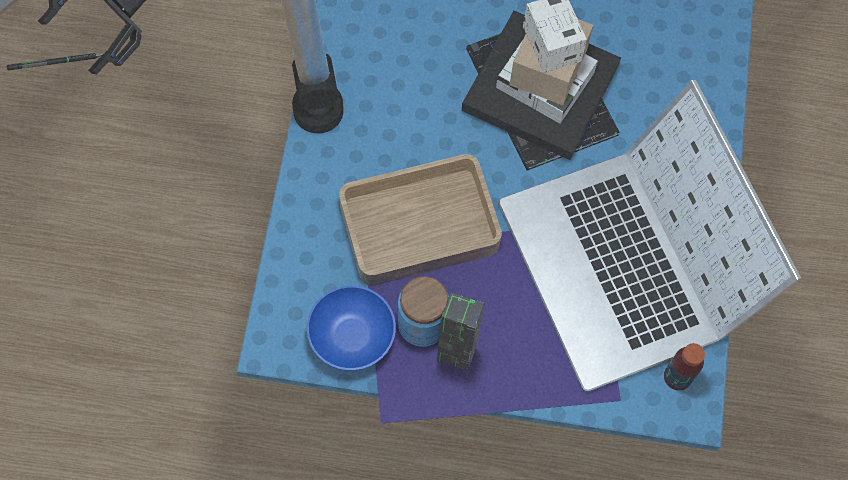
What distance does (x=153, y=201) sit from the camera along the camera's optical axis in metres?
3.068

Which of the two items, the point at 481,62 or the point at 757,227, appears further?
the point at 481,62

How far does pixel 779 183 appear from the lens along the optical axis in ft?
10.237

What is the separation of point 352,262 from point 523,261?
25.9cm

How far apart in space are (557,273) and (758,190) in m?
1.220

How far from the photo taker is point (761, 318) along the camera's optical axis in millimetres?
2996

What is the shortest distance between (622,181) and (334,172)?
0.447 metres

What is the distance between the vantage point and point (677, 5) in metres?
2.240

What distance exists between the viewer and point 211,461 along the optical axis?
284.9 cm

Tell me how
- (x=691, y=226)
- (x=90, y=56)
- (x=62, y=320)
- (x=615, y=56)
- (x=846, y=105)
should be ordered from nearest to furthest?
(x=90, y=56)
(x=691, y=226)
(x=615, y=56)
(x=62, y=320)
(x=846, y=105)

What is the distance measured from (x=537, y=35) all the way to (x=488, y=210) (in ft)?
0.893

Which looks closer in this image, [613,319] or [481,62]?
[613,319]

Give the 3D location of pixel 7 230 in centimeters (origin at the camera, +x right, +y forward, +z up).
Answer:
(-93.0, 303.3, 2.1)

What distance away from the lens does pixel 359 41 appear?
86.66 inches

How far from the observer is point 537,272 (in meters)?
2.044

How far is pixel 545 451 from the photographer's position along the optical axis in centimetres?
287.3

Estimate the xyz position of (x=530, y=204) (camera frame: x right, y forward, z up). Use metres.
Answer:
(0.164, 2.085, 0.054)
